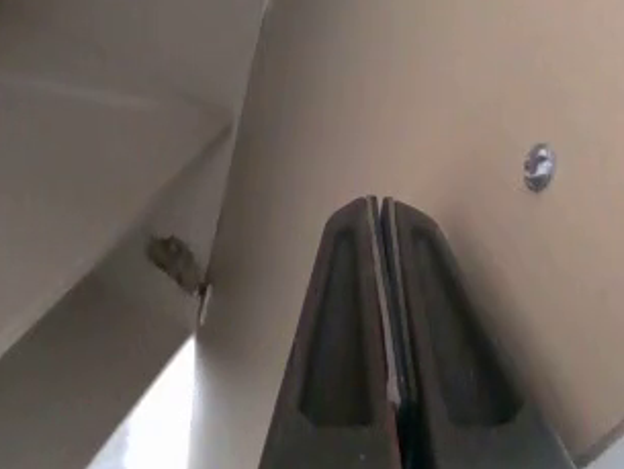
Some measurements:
Depth reading at the spot at (199,263) (mm)? Tell me briefly. About 628 mm.
What's the distance between the spot at (86,424) and the spot at (17,138) (mm)? Tell me briefly. Best guess: 298 mm.
So how far is the spot at (15,207) from the spot at (230,3) (mm)? Tell me briefly. Just about 197 mm.
How far is the spot at (115,181) located from the spot at (170,250) (mm)? Tell me briefly. About 187 mm, straight-line.
What's the camera depth reading for the spot at (86,424) (mm)? Tell me briefly. Around 631 mm.
Need to know if the spot at (17,138) is further from the camera than the spot at (170,250). no
is the spot at (230,3) closer than 1000 mm to the camera yes
i need the depth for the spot at (115,181)
Use mm. Tell me briefly. Somewhere near 458 mm.
